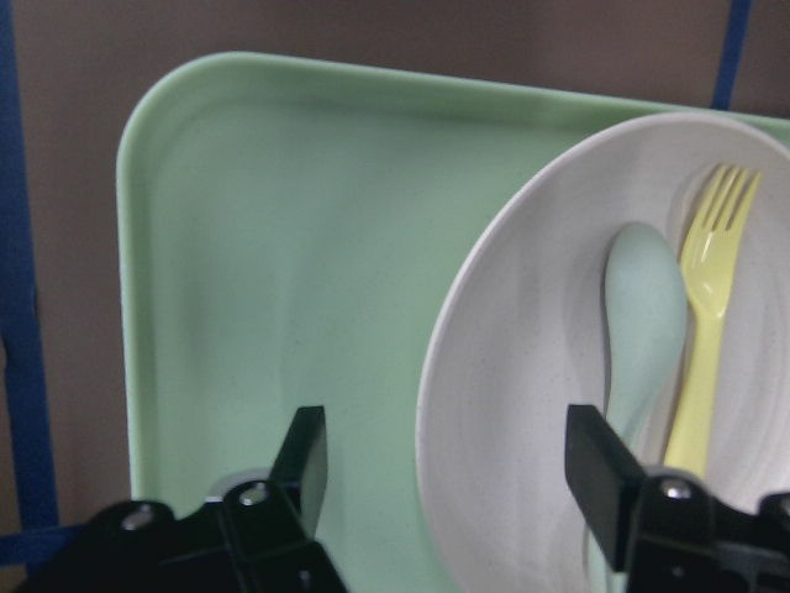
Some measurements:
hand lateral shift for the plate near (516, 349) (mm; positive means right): 29
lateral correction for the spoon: right
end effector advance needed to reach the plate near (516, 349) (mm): 64
